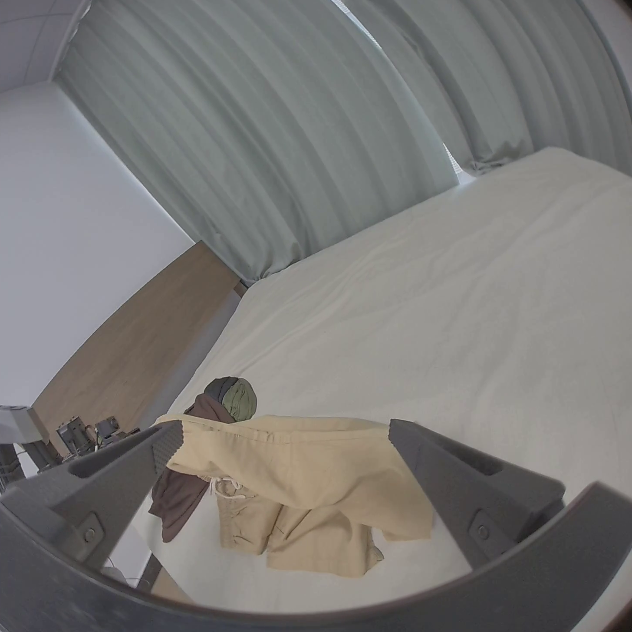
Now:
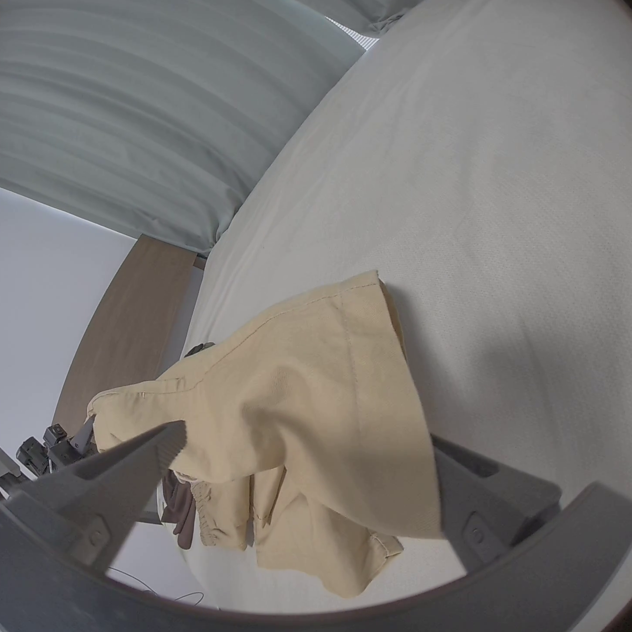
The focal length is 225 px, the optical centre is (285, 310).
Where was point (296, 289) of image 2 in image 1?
[352, 390]
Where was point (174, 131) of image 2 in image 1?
[273, 173]
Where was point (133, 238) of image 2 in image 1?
[192, 240]
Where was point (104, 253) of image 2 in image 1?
[161, 241]
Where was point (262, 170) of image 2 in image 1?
[330, 241]
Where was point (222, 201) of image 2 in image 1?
[285, 249]
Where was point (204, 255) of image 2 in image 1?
[246, 284]
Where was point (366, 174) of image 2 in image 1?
[427, 336]
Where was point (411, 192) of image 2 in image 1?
[450, 375]
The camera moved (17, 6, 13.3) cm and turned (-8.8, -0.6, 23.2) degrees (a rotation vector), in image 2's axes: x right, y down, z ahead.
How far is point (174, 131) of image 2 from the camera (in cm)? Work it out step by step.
Match in image 1: (273, 173)
Lens distortion: too large to triangulate
Depth by eye ≈ 83.9 cm
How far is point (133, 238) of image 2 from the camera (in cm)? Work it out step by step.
Match in image 1: (192, 240)
Lens distortion: too large to triangulate
Depth by eye ≈ 127.0 cm
